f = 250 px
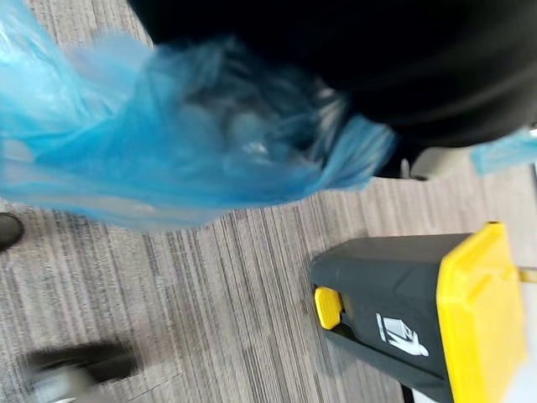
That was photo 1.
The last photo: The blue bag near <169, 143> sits 9.4cm from the camera.
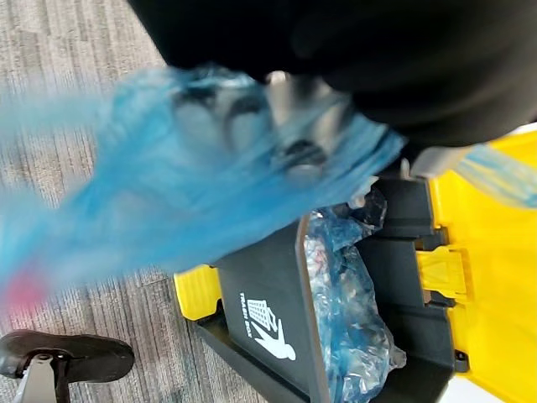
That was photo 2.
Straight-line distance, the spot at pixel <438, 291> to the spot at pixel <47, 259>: 47.0cm.
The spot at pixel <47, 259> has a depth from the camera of 19.0cm.
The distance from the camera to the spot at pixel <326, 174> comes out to 9.5cm.
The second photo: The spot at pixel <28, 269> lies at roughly 21.3cm from the camera.
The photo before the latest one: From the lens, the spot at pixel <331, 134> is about 7.8cm away.
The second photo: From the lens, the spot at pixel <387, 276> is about 42.0cm away.
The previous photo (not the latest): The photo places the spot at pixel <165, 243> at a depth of 57.6cm.
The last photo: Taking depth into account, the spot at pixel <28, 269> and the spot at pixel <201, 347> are 48.7cm apart.
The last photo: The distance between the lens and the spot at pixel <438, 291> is 38.7cm.
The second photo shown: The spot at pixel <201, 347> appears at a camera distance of 60.9cm.
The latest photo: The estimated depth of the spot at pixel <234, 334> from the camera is 34.9cm.
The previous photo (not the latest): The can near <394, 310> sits 53.6cm from the camera.
